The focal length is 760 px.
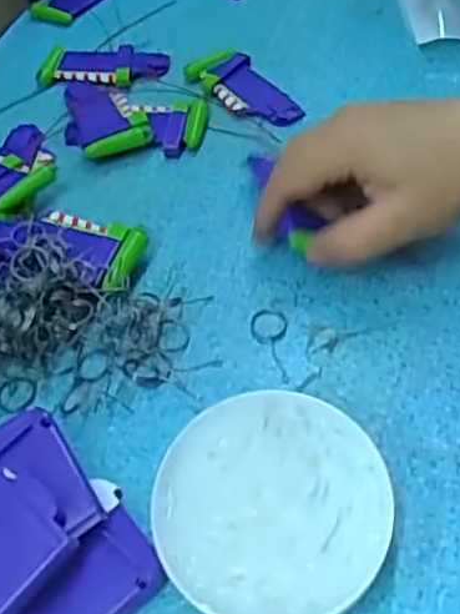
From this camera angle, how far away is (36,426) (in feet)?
1.075

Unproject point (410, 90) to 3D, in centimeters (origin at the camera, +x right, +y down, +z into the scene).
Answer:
(12.2, -14.6, 49.3)

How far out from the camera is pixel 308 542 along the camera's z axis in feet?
1.019

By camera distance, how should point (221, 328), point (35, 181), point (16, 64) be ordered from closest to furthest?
point (221, 328)
point (35, 181)
point (16, 64)

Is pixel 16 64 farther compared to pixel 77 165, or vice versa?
pixel 16 64

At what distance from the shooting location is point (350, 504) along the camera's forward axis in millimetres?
318

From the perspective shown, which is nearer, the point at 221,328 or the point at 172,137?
the point at 221,328

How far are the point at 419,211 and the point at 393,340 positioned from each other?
64mm

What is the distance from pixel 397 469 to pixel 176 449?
9.3 centimetres

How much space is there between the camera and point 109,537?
1.036ft

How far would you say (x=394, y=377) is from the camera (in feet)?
1.181

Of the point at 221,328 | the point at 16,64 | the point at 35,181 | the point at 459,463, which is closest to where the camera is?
the point at 459,463

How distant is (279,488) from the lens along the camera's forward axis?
0.318m

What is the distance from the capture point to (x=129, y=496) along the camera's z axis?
338mm

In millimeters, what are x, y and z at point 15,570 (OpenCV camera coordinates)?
(-76, 92, 293)

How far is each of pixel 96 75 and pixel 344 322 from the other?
266 mm

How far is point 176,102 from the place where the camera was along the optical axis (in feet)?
1.587

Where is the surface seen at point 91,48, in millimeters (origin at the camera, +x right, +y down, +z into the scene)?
(-106, -197, 555)

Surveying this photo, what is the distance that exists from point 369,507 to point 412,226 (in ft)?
0.410

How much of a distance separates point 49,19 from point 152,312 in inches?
12.75

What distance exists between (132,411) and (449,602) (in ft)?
0.500

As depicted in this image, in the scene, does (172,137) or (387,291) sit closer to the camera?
(387,291)

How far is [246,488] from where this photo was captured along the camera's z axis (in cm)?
31.5
